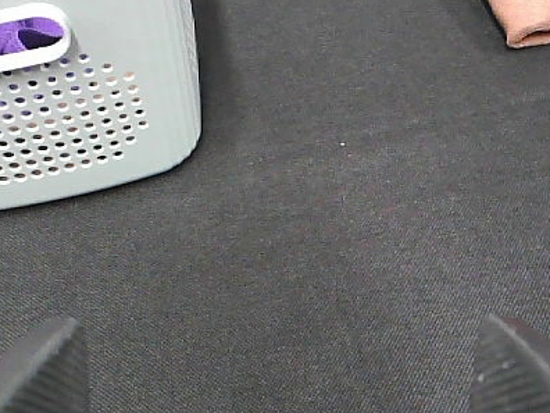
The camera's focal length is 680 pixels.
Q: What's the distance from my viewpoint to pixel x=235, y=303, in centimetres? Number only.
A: 40.9
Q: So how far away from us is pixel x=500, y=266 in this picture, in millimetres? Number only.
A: 414
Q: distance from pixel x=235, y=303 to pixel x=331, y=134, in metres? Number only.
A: 0.151
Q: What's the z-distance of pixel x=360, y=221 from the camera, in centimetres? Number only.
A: 44.1
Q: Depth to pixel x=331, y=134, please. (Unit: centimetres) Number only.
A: 49.0
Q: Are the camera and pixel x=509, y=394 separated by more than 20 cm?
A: no
